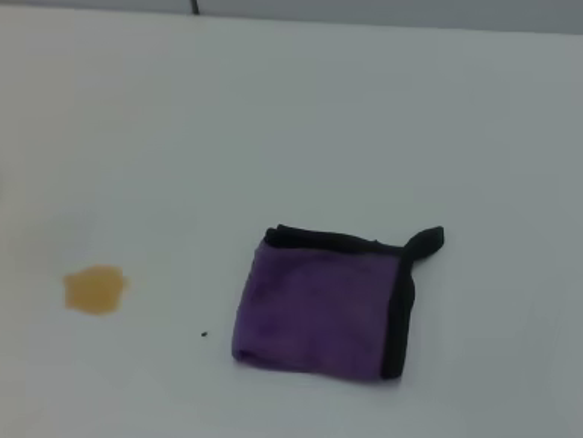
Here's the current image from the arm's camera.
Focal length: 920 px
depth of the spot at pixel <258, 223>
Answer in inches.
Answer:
Approx. 26.2 inches.
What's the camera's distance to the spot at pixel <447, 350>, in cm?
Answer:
Approx. 58.3 centimeters.
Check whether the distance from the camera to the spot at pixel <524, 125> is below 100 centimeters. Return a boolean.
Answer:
True
